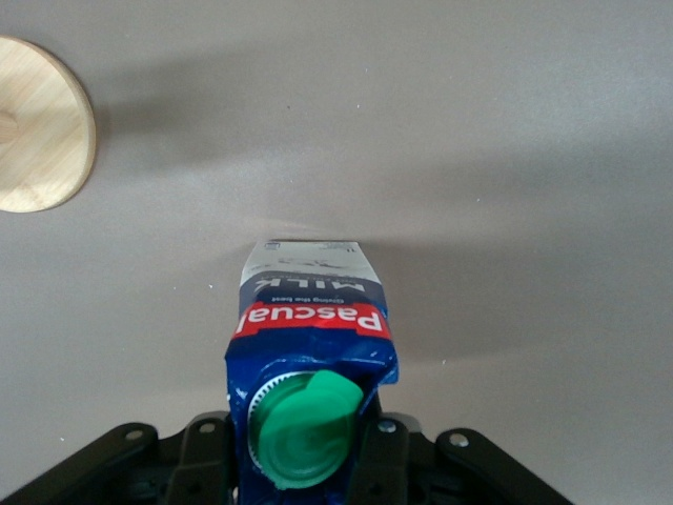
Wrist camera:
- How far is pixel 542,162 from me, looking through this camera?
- 28.6 cm
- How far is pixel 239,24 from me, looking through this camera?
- 27.9 cm
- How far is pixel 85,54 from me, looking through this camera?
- 28.9 cm
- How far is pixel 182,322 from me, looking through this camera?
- 32.9 cm
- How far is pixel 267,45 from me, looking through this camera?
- 28.1 cm
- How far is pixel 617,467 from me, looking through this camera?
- 33.4 cm
